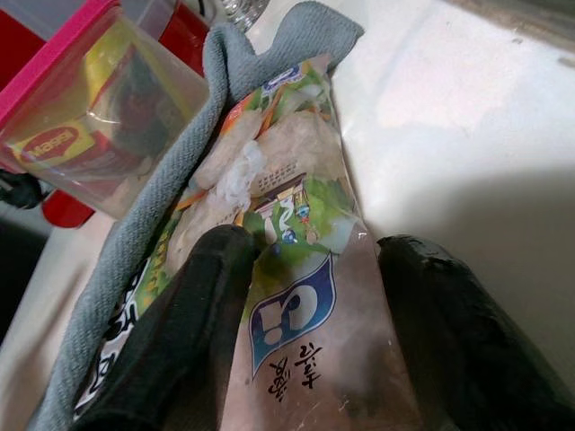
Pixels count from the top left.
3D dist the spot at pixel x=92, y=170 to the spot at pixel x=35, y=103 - 4 cm.
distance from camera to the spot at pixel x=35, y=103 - 15 cm.
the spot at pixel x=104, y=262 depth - 15 cm.
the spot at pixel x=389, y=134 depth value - 13 cm.
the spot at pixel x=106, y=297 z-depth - 15 cm.
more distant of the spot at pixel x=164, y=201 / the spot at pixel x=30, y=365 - The spot at pixel x=30, y=365.
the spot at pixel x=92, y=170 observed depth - 18 cm.
